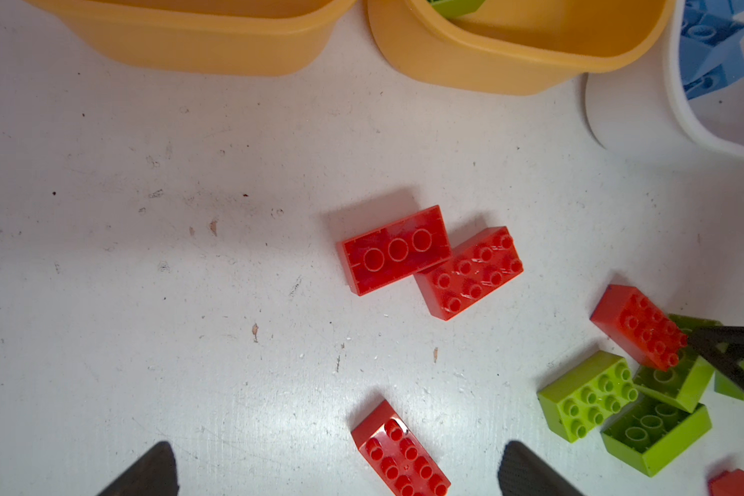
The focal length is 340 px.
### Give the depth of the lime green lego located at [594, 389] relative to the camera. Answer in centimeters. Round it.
The lime green lego located at [594, 389] sits about 24 centimeters away.

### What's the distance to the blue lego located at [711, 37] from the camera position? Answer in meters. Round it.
Approximately 0.20 meters.

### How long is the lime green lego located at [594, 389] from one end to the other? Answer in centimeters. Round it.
About 7 centimeters.

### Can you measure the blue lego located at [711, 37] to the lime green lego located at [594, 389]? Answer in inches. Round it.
Around 9 inches.

